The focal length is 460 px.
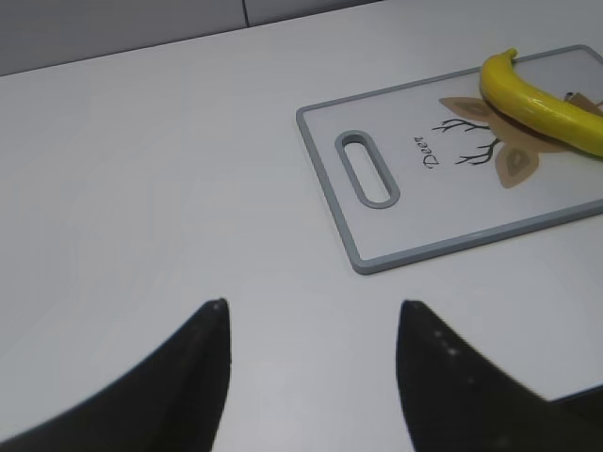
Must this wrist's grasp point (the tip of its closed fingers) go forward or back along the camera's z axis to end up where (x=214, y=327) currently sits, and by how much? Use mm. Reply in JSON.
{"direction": "back", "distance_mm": 18}

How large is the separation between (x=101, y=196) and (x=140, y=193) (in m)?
0.040

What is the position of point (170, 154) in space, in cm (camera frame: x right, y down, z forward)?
(-14.5, -6.2, 50.2)

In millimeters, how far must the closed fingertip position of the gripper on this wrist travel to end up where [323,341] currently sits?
246

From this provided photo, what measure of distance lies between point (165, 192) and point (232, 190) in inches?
2.68

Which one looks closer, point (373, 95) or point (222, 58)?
point (373, 95)

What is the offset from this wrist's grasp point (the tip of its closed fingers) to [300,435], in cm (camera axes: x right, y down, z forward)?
(-0.5, 11.9, 19.6)

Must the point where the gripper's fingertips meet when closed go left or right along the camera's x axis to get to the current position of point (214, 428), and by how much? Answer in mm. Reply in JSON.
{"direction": "left", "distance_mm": 23}

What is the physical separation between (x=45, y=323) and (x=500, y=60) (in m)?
0.512

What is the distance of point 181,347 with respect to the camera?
92 millimetres

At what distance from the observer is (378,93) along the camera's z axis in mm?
532

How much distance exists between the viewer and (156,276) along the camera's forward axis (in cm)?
40.5

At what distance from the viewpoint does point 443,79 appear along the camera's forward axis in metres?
0.539

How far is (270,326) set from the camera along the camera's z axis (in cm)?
36.7

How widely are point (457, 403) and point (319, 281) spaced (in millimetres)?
315

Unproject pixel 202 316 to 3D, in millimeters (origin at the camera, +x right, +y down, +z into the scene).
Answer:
(-23, 24, 106)

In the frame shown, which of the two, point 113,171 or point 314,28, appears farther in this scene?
point 314,28

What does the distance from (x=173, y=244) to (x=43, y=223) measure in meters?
0.137

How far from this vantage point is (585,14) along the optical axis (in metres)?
0.612

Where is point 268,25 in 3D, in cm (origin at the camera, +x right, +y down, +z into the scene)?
(-5.1, -26.2, 65.5)

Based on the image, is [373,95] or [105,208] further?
[373,95]

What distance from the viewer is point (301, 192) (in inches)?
17.85

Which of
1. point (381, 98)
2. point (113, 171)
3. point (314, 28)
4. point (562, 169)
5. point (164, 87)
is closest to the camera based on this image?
point (562, 169)

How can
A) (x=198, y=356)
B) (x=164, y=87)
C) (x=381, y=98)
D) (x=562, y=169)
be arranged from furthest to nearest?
1. (x=164, y=87)
2. (x=381, y=98)
3. (x=562, y=169)
4. (x=198, y=356)

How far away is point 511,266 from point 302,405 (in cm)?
20.4

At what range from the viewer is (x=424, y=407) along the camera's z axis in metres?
0.096

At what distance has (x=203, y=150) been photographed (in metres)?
0.503
